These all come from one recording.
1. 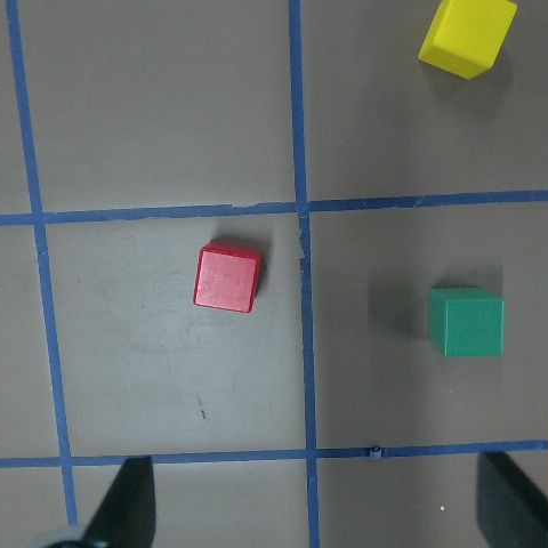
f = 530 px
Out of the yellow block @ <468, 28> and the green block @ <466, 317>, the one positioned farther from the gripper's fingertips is the yellow block.
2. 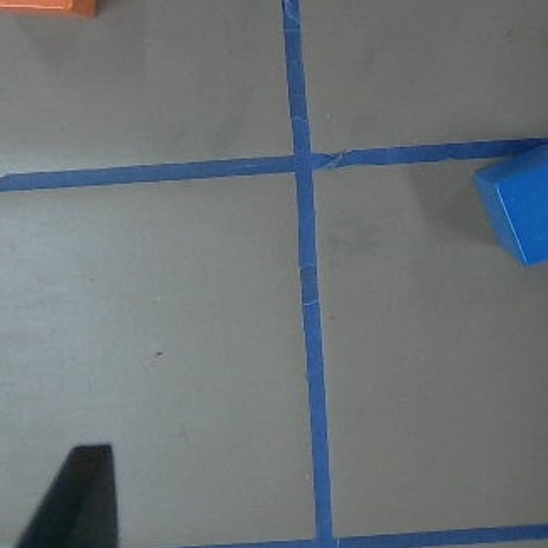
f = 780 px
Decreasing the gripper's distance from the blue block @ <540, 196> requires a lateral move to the right.
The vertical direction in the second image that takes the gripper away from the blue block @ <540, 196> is down.
